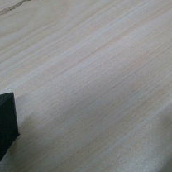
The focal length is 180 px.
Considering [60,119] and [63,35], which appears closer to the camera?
[60,119]

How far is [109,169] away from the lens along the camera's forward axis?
0.293 feet

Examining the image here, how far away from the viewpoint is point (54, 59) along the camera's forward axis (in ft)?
0.397

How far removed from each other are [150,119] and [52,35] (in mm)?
88

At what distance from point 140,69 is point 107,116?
39mm

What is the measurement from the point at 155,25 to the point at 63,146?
109 millimetres

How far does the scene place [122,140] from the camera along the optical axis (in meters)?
0.096

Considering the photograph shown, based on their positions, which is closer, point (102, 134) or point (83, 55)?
point (102, 134)

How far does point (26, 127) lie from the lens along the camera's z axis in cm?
10.0

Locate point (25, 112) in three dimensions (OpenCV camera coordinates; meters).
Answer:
(-0.035, 0.016, 0.103)

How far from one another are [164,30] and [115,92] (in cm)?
6.4

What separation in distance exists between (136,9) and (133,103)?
82 millimetres

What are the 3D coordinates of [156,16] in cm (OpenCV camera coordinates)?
(5.5, -5.4, 14.0)

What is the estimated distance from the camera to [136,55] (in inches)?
4.79

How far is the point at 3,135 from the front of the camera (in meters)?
0.075

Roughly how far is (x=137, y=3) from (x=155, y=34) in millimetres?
34

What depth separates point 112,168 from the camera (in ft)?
0.293

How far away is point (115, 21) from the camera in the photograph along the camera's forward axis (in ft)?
0.449

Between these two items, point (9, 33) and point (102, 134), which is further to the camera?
point (9, 33)

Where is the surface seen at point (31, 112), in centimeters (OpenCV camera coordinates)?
(-3.1, 1.6, 10.3)

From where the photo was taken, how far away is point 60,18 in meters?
0.139
